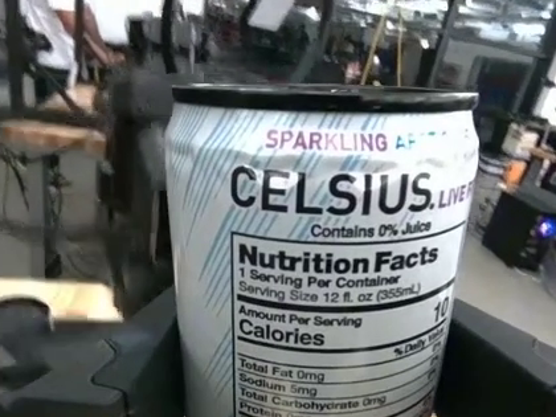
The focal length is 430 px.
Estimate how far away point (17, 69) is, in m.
1.51
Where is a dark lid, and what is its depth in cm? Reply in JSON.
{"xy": [344, 98], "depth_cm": 6.1}
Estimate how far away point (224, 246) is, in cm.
6.9
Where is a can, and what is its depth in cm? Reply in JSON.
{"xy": [321, 171], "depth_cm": 6.3}
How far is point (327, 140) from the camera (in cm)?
6.2
